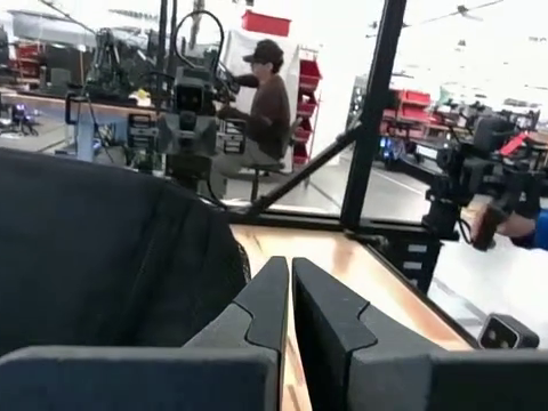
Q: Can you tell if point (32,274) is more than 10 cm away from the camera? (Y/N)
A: Y
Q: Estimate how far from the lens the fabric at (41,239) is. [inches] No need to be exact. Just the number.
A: 8
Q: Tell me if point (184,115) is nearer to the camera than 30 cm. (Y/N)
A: N
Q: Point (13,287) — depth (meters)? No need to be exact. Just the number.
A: 0.20
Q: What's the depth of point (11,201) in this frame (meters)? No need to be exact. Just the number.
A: 0.21
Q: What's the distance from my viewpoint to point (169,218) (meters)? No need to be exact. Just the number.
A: 0.22
